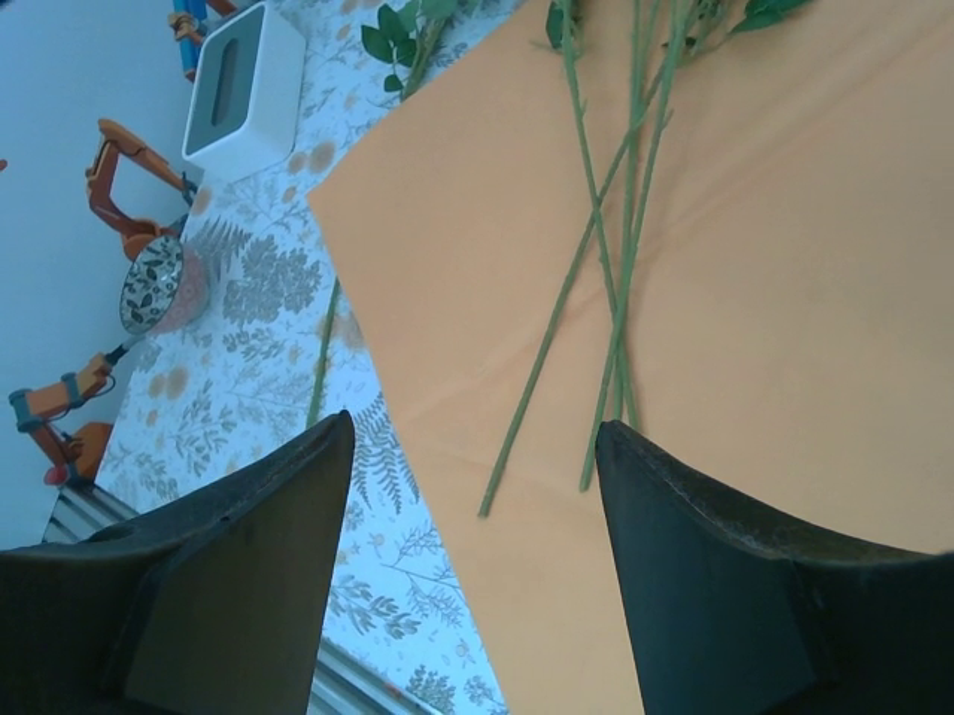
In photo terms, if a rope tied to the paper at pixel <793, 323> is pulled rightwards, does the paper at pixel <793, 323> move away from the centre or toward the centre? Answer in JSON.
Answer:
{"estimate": "away from the centre"}
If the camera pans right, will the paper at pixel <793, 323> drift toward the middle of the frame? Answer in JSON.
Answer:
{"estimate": "yes"}
